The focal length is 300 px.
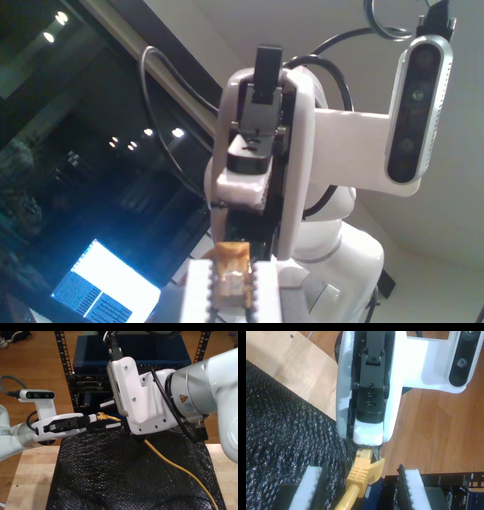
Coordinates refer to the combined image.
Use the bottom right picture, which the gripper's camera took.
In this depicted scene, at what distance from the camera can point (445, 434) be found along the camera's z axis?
7.459 feet

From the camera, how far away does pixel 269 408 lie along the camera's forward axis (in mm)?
484

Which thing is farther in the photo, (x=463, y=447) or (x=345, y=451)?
(x=463, y=447)

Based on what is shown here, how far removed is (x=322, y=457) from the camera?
21.37 inches

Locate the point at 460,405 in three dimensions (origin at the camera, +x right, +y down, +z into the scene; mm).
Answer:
(800, -129, 2487)

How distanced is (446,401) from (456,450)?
1.276 feet

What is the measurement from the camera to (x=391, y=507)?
2.139 ft

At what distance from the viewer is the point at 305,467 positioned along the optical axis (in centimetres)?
51.7

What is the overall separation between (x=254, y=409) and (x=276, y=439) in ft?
0.19

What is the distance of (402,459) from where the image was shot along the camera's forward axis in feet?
6.29

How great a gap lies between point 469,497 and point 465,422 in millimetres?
2093

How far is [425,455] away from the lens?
2071mm

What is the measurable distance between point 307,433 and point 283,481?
0.09m

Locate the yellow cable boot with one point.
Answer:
[359,474]

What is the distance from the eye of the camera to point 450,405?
2378 millimetres

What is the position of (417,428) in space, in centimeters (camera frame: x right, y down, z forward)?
(36.8, 5.2, 206.9)

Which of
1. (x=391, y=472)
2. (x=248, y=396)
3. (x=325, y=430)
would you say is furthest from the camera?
(x=391, y=472)

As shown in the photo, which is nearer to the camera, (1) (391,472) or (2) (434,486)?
(2) (434,486)
